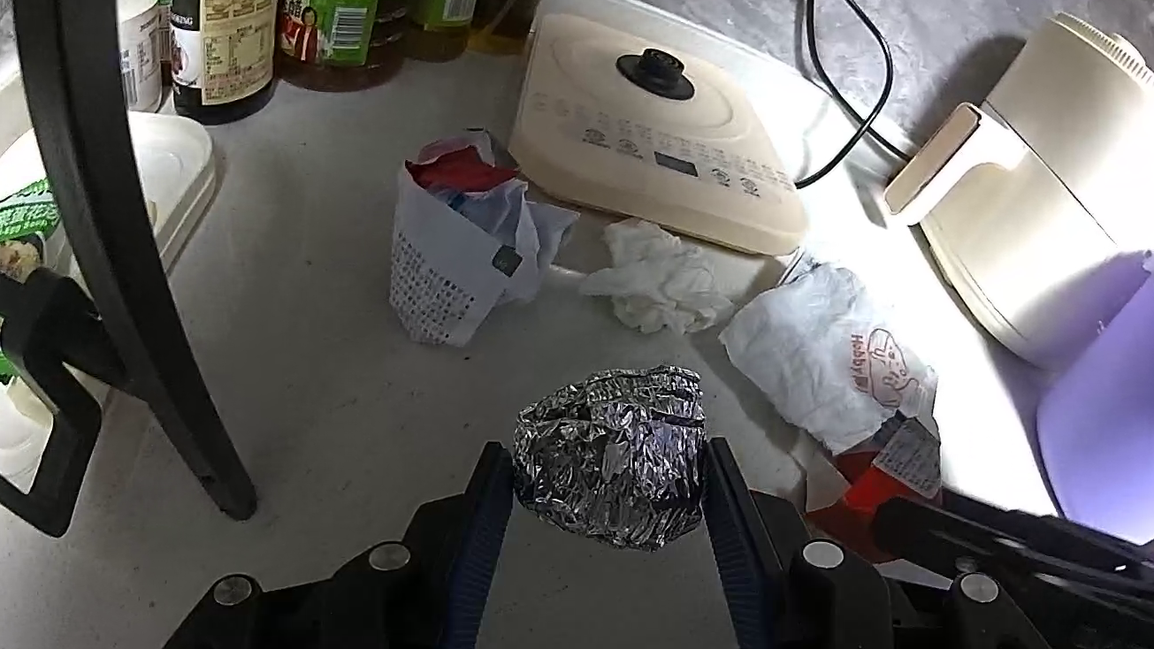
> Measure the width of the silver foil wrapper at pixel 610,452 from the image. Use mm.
Around 38 mm.
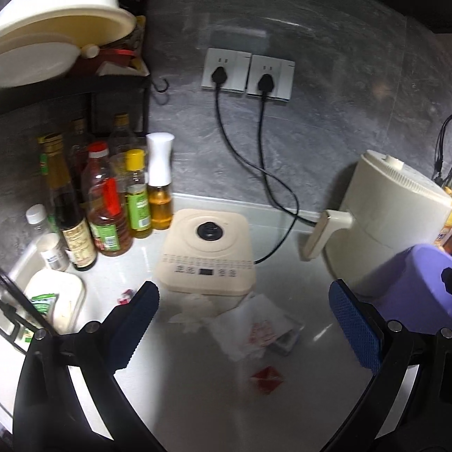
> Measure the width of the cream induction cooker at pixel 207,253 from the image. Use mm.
Around 169 mm.
